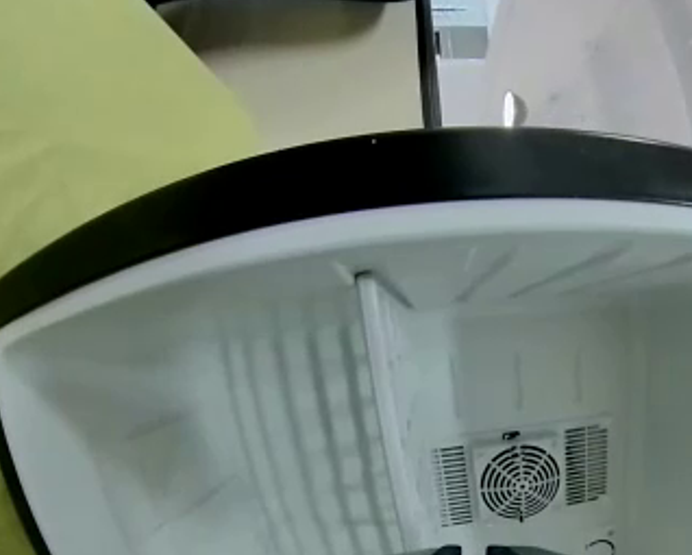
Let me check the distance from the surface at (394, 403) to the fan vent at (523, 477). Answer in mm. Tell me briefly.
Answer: Straight line: 219 millimeters.
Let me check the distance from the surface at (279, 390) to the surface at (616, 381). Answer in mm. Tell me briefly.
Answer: Straight line: 325 millimeters.
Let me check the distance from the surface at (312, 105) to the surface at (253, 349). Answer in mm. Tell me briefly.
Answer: Straight line: 414 millimeters.
